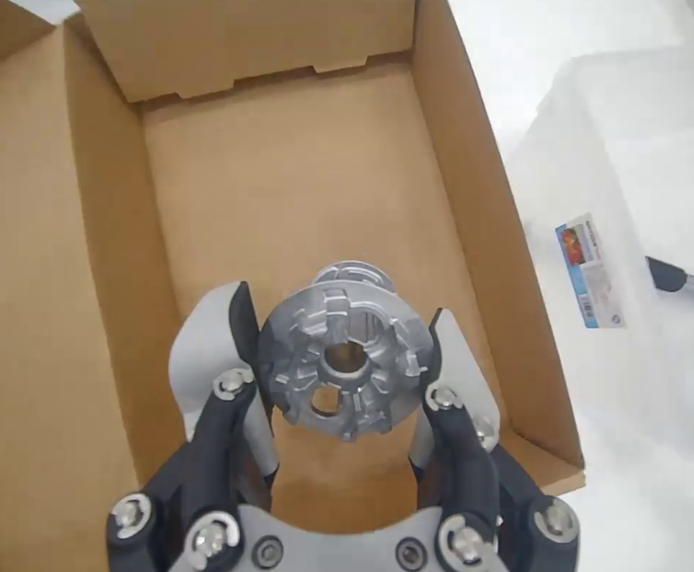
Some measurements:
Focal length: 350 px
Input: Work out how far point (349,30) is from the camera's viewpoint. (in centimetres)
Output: Roughly 24.0 cm from the viewpoint.
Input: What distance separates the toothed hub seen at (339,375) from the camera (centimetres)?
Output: The camera is 11.4 cm from the toothed hub seen at (339,375).
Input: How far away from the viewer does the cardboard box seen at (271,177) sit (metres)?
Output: Its depth is about 0.254 m.
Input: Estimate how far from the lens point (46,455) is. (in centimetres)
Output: About 15.8 cm.
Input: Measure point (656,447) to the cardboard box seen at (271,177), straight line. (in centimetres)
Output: 34.9 cm or so.
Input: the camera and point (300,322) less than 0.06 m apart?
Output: No.
